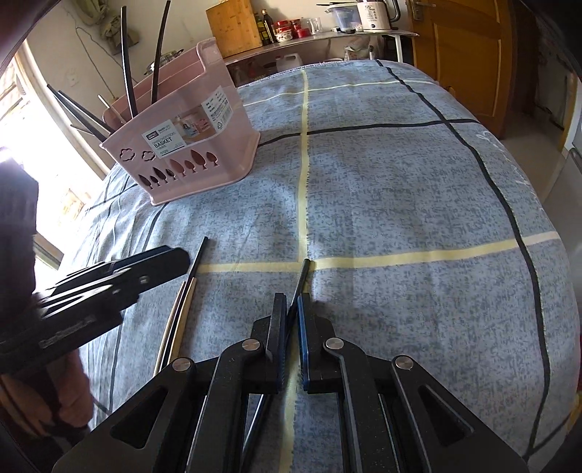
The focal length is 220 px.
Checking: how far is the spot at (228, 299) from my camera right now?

That's 14.2 centimeters.

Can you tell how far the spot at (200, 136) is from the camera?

Roughly 17.1 centimeters.

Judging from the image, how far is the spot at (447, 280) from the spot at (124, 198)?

About 41.4 centimeters apart.

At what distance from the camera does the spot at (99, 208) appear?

Approximately 32.2 centimeters.

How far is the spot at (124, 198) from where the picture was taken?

It's about 28.6 centimeters away.

